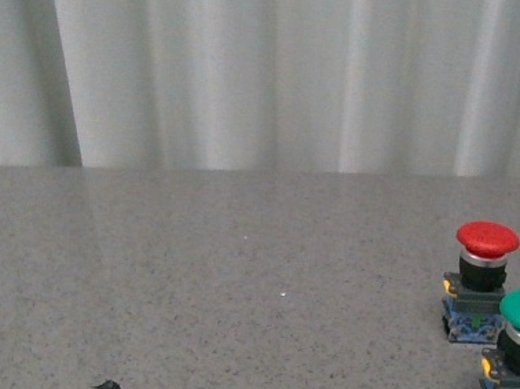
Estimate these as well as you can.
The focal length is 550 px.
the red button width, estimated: 1.4 inches
